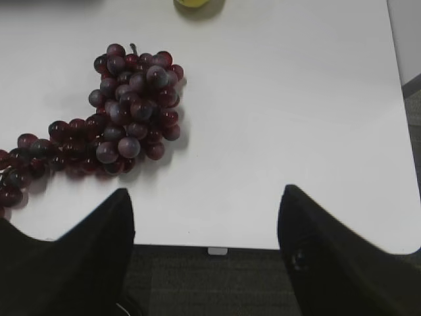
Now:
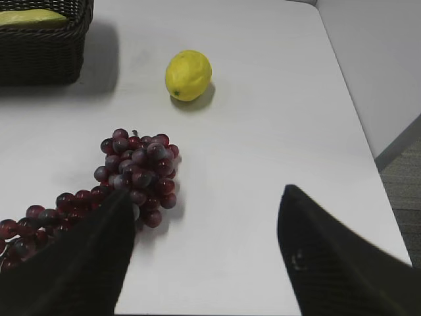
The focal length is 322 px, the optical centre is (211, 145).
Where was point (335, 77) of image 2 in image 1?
out of view
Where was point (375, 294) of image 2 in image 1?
on the gripper
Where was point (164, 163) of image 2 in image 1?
[166, 92]
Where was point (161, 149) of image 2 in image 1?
[163, 76]
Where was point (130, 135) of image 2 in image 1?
[127, 51]
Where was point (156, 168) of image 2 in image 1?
[158, 97]
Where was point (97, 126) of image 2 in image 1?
[88, 37]
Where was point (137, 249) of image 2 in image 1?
[140, 179]
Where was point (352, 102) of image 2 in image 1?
[388, 14]
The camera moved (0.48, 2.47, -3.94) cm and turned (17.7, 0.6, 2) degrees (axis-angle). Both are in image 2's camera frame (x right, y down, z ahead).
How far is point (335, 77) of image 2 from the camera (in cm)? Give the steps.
In image 1: out of view, so can't triangulate
Depth by eye ≈ 52.2 cm
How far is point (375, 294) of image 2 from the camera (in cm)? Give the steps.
In image 1: it moves with the camera, so can't triangulate
Depth by eye ≈ 6.0 cm
